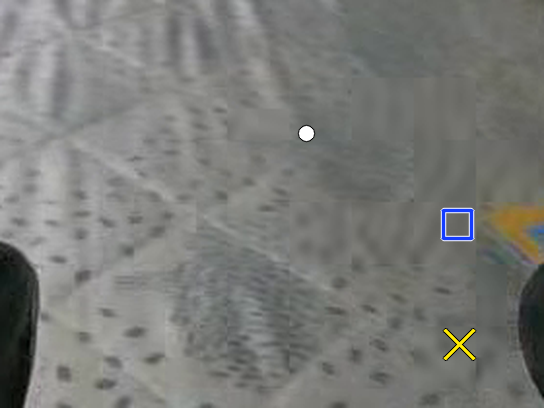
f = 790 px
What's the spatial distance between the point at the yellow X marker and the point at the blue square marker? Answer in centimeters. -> 10 centimetres
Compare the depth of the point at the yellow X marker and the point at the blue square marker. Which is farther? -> The point at the blue square marker
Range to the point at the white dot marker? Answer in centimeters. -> 51 centimetres
